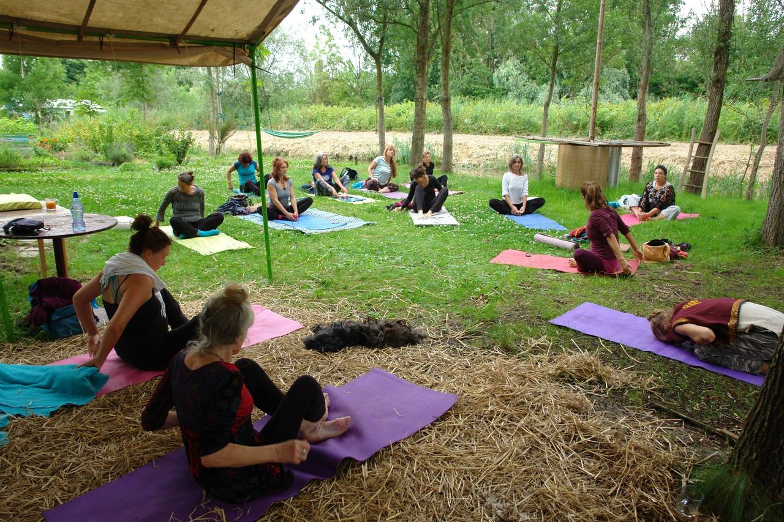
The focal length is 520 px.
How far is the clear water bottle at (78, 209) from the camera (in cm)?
466.4
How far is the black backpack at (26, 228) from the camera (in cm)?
427.7
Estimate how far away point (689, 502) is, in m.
2.273
